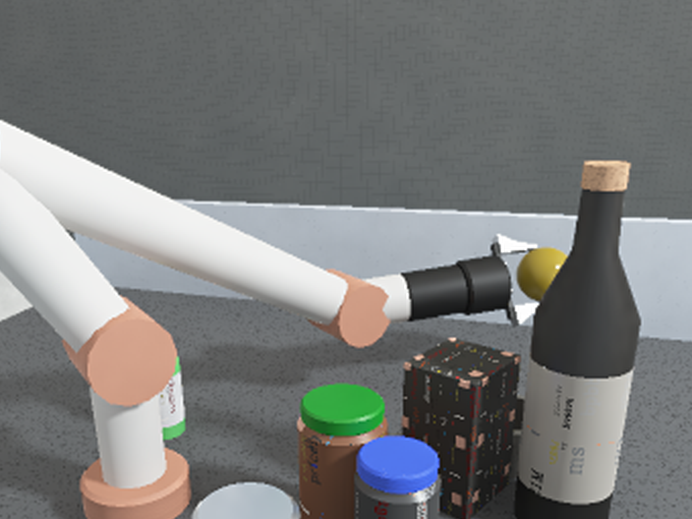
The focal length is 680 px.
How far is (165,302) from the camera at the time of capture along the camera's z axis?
1.16 metres

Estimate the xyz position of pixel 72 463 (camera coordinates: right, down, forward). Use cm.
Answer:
(-28.2, 20.9, 66.0)

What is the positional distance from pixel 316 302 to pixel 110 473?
0.909ft

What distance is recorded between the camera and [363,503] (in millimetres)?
477

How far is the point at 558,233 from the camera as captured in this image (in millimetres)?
1014

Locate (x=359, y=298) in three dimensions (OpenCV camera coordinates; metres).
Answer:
(0.014, 0.044, 0.762)

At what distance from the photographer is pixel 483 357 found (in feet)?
1.96

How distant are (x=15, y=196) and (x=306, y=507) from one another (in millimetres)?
328

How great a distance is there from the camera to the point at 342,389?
0.56 m

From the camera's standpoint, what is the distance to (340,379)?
85.9 cm

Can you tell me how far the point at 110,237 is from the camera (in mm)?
541

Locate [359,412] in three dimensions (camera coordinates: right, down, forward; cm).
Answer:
(1.0, 11.8, 52.0)

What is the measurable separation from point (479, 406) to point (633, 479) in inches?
8.18

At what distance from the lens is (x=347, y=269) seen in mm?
1122

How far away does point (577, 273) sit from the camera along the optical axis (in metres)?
0.52
